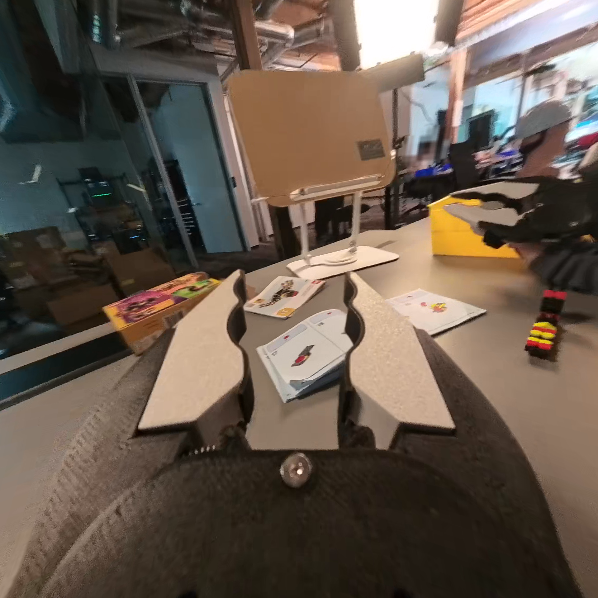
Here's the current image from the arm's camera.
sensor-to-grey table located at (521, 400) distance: 19.4 centimeters.
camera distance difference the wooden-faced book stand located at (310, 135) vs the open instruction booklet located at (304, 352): 21.6 centimeters.
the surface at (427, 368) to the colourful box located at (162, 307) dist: 36.8 centimeters.
